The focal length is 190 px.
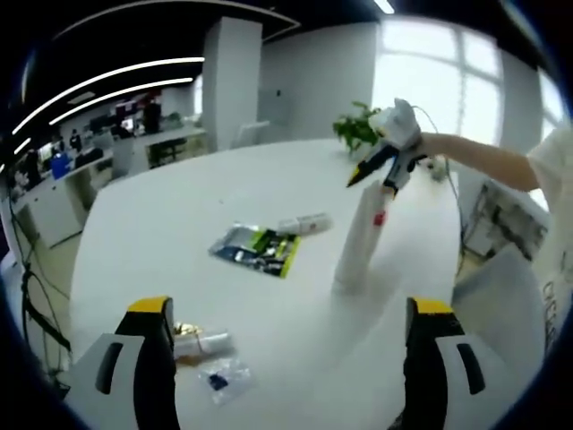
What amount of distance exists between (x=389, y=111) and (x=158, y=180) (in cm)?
83.0

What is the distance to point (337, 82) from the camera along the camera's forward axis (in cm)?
220.8

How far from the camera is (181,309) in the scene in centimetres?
23.3

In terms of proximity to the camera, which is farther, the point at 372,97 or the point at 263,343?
the point at 372,97

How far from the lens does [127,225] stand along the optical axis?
15.24 inches

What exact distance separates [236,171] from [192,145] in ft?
9.24

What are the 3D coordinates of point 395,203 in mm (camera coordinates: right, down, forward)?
(358, -37, 583)

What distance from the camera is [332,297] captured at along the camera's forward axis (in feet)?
0.92

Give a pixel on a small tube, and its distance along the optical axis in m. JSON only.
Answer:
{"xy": [201, 343], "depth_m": 0.173}

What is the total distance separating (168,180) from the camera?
25.66 inches

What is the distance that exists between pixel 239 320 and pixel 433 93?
2609mm

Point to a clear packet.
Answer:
(224, 376)

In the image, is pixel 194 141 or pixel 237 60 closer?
pixel 237 60

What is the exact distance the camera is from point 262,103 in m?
3.29

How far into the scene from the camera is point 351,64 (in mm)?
1937

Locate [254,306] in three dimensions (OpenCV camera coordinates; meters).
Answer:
(-0.054, 0.139, 0.260)

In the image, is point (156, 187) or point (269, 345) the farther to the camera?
point (156, 187)

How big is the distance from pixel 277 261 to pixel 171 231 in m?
0.27

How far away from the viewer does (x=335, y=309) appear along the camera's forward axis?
26.2 centimetres
